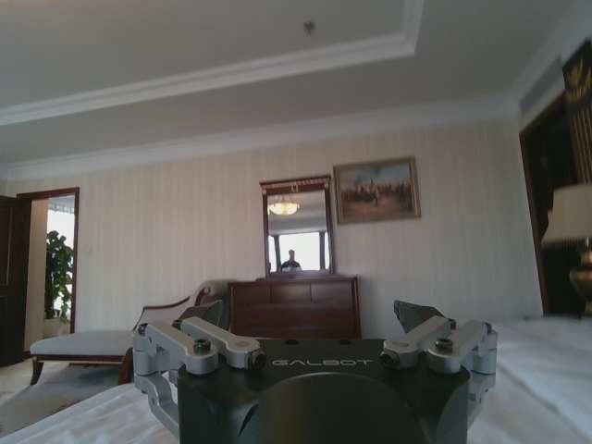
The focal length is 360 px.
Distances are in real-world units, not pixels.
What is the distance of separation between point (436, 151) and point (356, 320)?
179.8 cm

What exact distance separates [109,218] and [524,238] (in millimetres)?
4339

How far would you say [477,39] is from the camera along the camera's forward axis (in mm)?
2554

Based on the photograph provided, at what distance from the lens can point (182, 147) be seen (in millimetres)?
4071

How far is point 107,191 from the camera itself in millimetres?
4280

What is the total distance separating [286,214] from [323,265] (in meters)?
0.645

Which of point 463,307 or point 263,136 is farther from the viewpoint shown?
point 263,136

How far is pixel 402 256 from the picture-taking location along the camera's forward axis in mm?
3445

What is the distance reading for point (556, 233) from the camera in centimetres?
202.9

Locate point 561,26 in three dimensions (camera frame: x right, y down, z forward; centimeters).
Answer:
(181.6, -134.5, 243.5)

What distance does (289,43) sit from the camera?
105.62 inches

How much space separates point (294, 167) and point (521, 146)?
212.1 cm

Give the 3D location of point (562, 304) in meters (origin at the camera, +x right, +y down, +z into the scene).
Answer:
(2.237, 0.657, 2.971)

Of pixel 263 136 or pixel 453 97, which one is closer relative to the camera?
pixel 453 97

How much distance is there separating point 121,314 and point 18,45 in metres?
2.716

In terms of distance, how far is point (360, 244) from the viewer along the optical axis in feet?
11.655

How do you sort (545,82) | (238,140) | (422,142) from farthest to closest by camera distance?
(238,140) > (422,142) > (545,82)

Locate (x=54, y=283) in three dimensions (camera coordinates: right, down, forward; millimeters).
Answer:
(-3528, 865, 5340)

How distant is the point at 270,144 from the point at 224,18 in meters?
1.591

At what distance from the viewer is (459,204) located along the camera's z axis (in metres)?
3.387

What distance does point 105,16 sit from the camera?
2.310 m

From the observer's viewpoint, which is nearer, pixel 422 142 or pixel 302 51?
pixel 302 51

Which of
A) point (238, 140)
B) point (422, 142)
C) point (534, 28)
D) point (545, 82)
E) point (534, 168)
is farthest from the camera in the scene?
point (238, 140)
